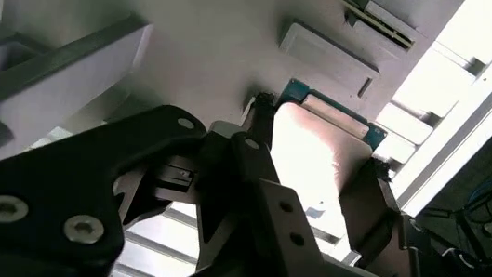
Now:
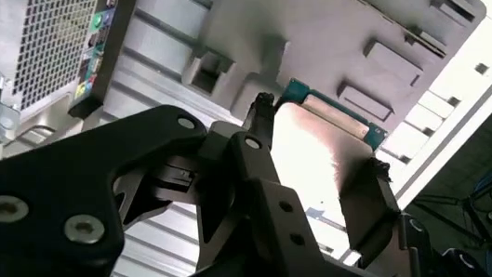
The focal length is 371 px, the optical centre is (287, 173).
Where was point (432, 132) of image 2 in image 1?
[401, 164]
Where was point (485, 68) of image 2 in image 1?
[482, 66]
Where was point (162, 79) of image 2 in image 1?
out of view
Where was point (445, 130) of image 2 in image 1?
[421, 162]
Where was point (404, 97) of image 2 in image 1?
hidden
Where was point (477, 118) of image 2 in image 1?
[469, 144]
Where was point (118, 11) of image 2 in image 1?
out of view
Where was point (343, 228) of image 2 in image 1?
out of view
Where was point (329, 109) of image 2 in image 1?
moved
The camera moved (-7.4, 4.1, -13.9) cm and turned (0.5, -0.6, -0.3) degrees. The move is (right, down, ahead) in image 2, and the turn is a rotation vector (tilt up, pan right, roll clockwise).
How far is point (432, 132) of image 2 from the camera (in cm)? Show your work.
Same point in image 1: (401, 164)
Lens distortion: small
With the camera's turn undone = (401, 164) rotated by (-0.5, 0.6, 0.3) degrees = (405, 168)
Parallax in y = 168 − 132 = 36 px
Pixels from centre = 168 − 173 = -5 px
Depth = (focal length × move down − pixels from centre × move ahead) / parallax = (371 × 4.1 − (-5) × (-13.9)) / 36 = (1521.1 − 69.5) / 36 = 1451.6 / 36 = 40.3 cm
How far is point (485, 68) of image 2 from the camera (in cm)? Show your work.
Same point in image 1: (482, 66)
Lens distortion: small
With the camera's turn undone = (482, 66) rotated by (-0.5, 0.6, 0.3) degrees = (487, 70)
Parallax in x = 487 − 485 = 2 px, too small to triangulate
Estimated depth ≈ 36.0 cm
